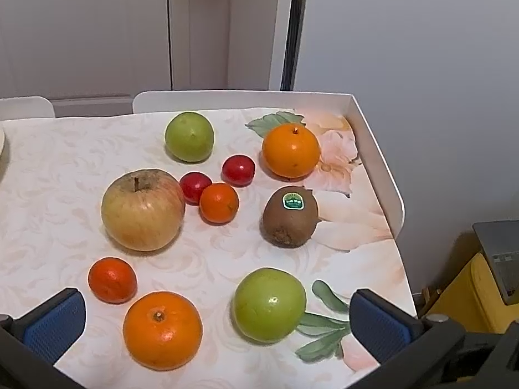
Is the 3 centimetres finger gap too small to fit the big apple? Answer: yes
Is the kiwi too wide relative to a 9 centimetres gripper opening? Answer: no
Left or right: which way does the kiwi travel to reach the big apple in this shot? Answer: left
